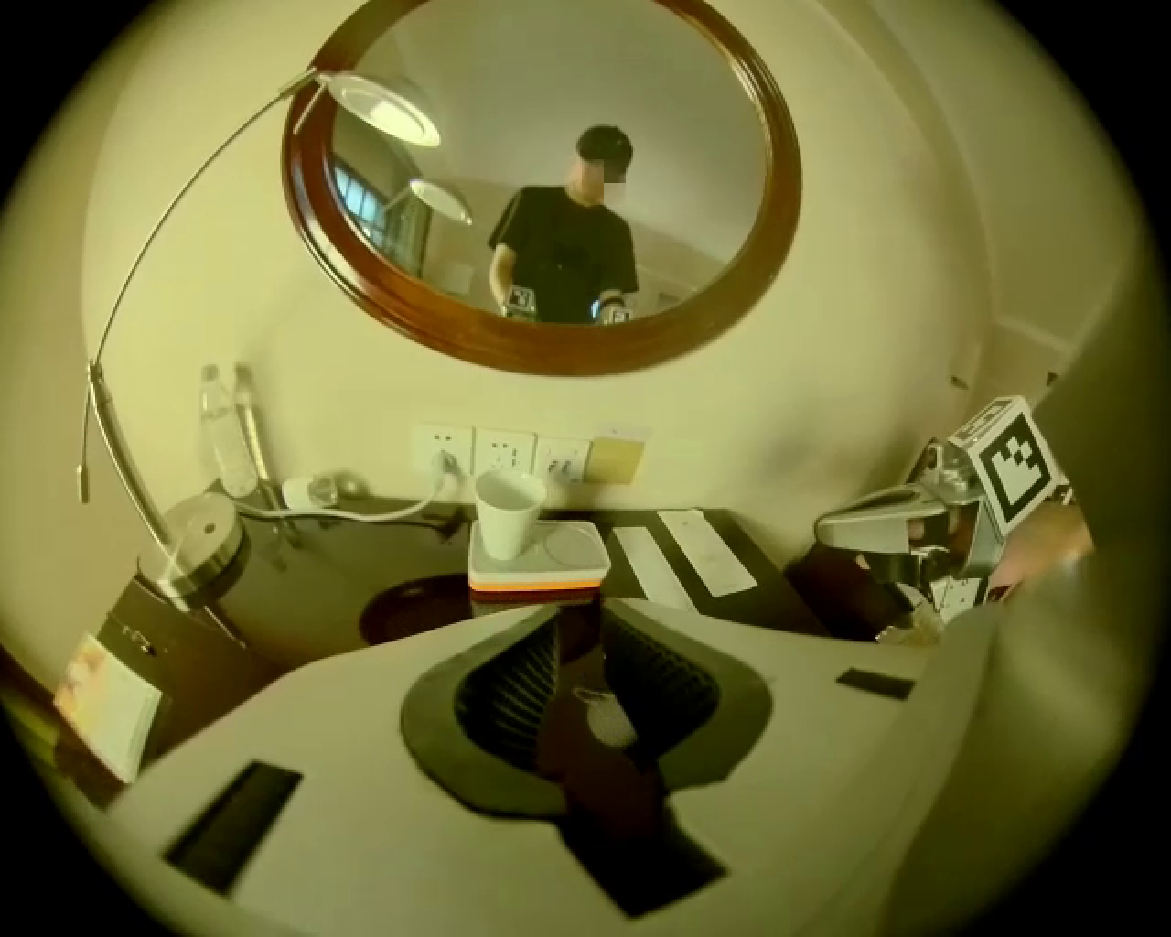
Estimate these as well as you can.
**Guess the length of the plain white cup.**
~109 mm

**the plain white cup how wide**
~63 mm

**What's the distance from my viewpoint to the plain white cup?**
~346 mm

